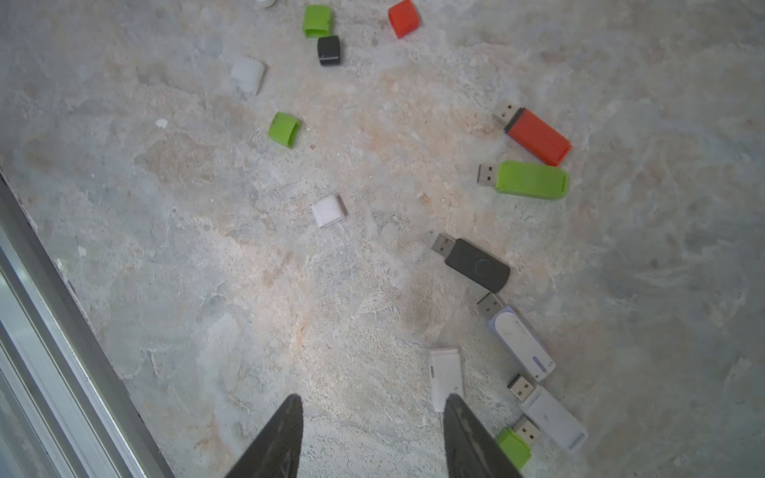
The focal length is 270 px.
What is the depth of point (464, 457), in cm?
7.2
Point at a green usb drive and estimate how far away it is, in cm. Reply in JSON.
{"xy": [530, 180], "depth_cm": 17.8}
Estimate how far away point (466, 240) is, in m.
0.189
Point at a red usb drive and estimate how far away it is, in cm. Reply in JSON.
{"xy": [546, 143], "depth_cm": 17.8}
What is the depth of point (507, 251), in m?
0.187
